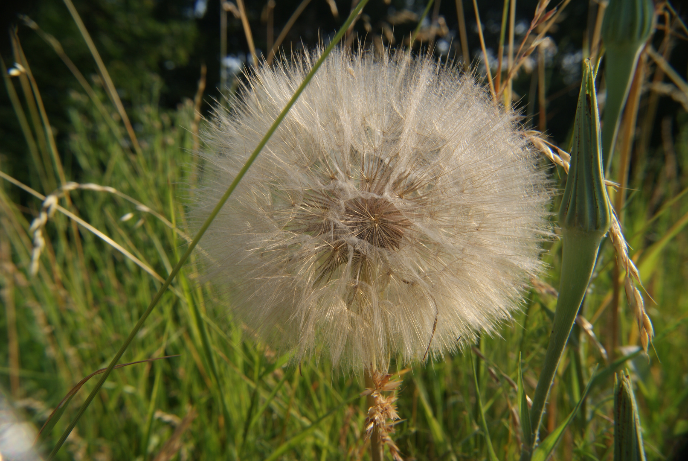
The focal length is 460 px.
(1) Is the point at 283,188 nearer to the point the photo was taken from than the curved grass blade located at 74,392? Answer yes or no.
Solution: No.
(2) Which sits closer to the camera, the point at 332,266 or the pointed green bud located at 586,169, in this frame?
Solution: The pointed green bud located at 586,169.
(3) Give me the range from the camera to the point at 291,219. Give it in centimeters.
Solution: 14.8 centimeters.
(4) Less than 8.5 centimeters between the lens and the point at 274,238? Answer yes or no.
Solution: No.
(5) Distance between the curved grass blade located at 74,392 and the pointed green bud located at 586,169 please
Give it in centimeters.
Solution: 13.1 centimeters.
